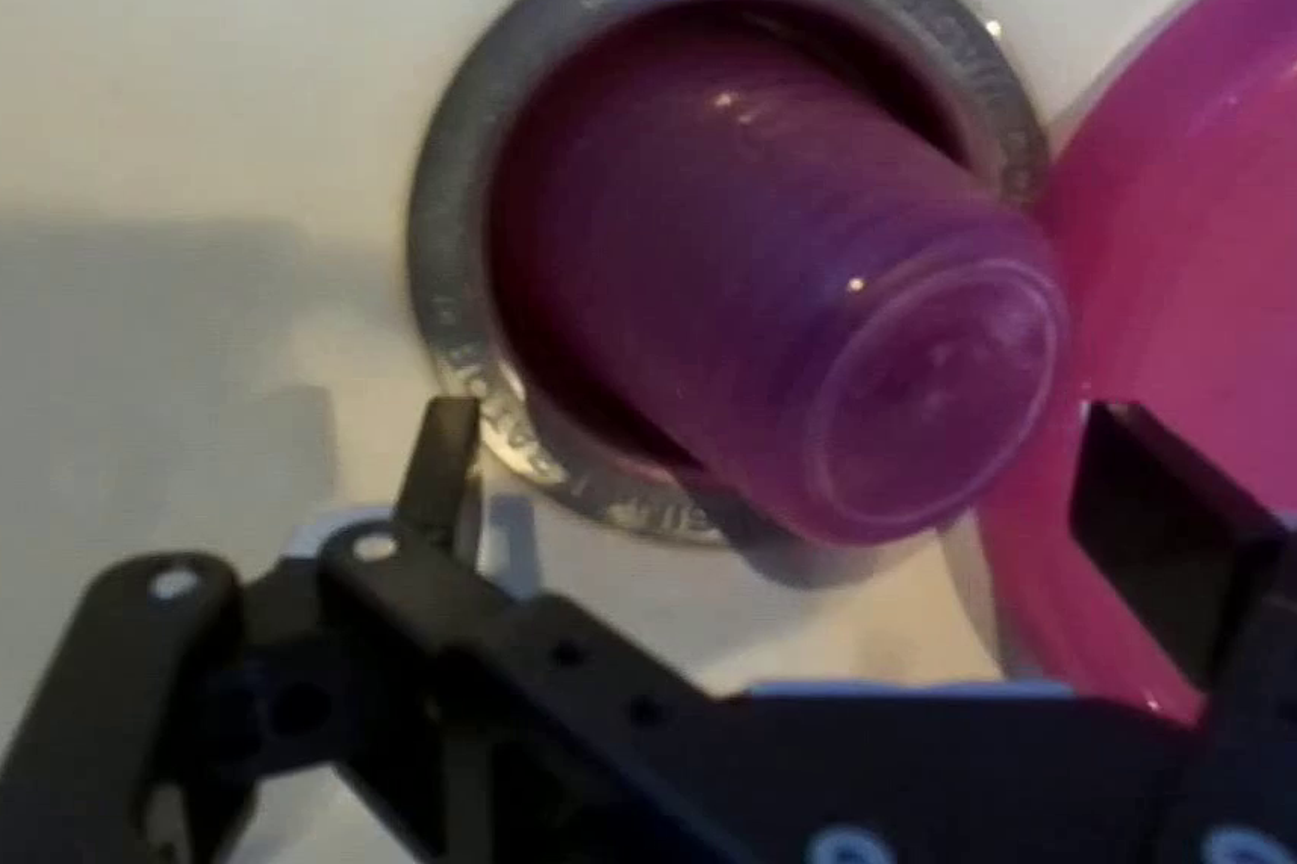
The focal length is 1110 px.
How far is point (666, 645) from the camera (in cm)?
21.3
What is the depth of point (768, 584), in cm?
21.2
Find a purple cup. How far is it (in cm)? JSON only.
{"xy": [771, 276], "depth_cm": 16.1}
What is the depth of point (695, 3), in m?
0.195
